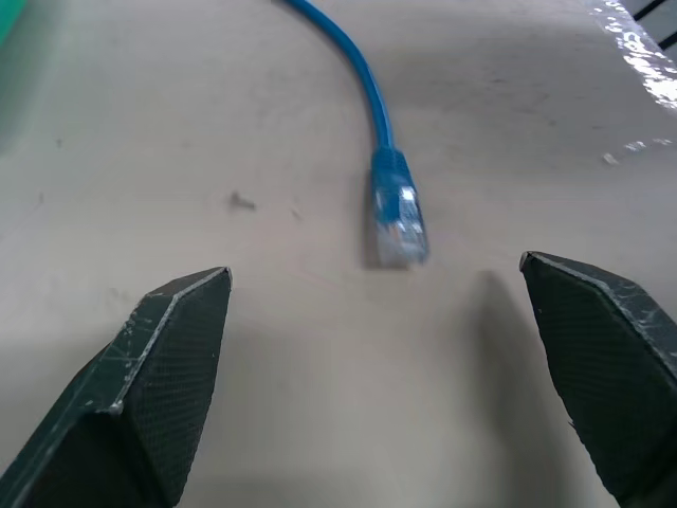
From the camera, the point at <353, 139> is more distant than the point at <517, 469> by 1.6 inches.
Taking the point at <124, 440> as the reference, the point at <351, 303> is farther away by 1.8 inches.
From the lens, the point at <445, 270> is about 4.3 inches away.
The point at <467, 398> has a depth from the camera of 3.7 inches.
